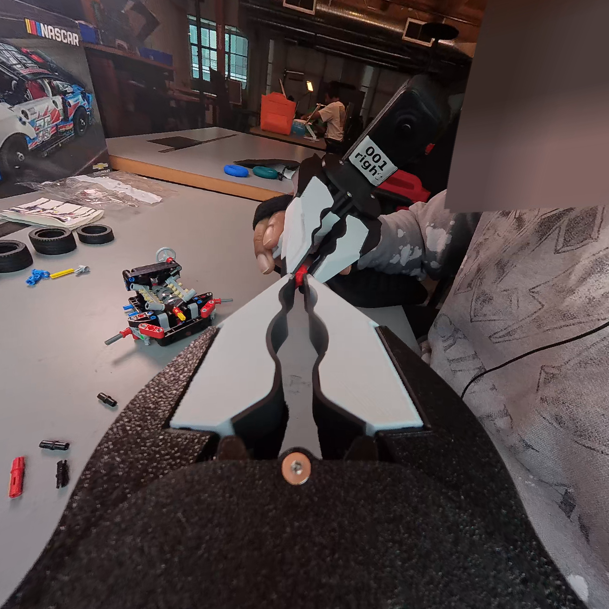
In camera coordinates, pixel (x=305, y=60) has a depth of sixteen feet.
Measured from the camera, pixel (x=175, y=91) is eleven feet away.
From where the picture was taken, pixel (x=421, y=50) is about fifteen feet away.
